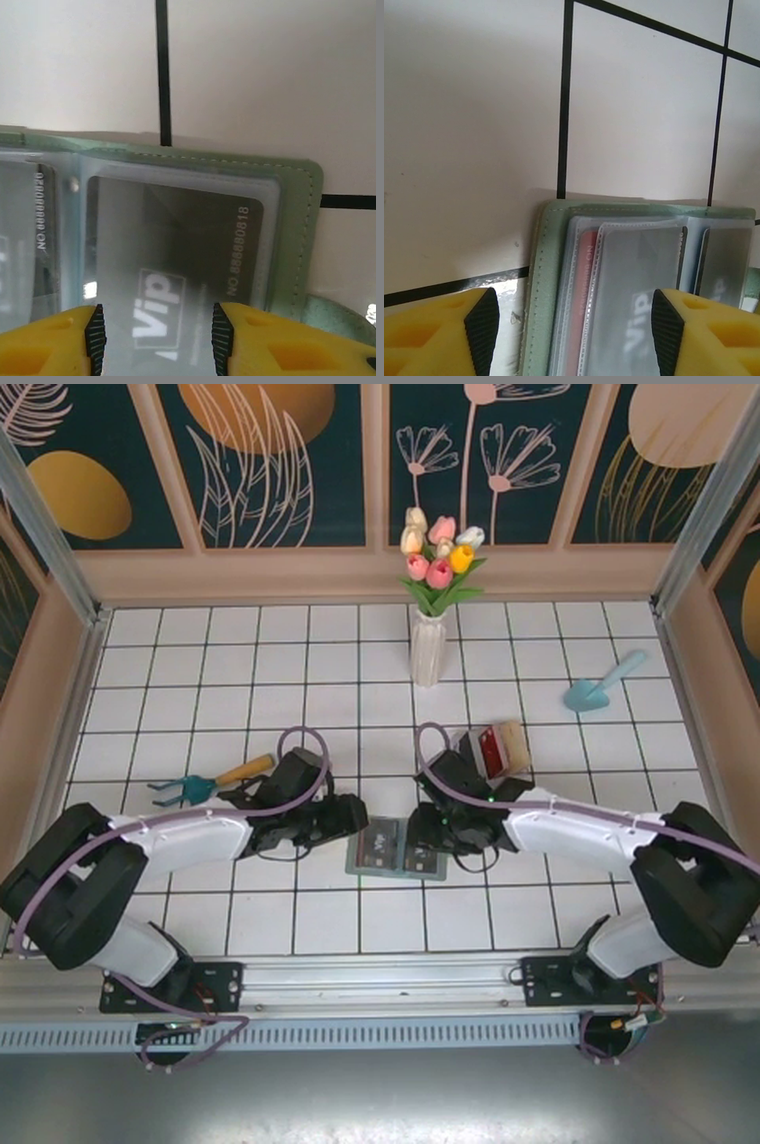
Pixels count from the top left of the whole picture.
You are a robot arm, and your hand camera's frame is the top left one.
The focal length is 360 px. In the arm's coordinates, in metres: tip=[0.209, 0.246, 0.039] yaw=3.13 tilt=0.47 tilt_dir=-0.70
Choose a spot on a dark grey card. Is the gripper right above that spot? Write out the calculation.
Dark grey card: pixel (178, 233)
Spot straight below the gripper: (180, 291)
Gap right in the image: about -0.001 m
Gap up in the image: about 0.018 m
Image right, in the arm's axes = (cos(yaw), sin(yaw)) = (cos(3.13), sin(3.13)) = (-1.000, 0.012)
Image up, in the arm's axes = (-sin(yaw), cos(yaw)) = (-0.012, -1.000)
Move = gap right * image right + gap up * image up = -0.001 * (-1.000, 0.012) + 0.018 * (-0.012, -1.000) = (0.001, -0.018) m
Target = tip + move = (0.209, 0.246) + (0.001, -0.018) = (0.210, 0.228) m
Length of the move = sqrt(0.001^2 + (-0.018)^2) = 0.018 m
Lined up (within 0.02 m)? 0.018 < 0.02, so yes
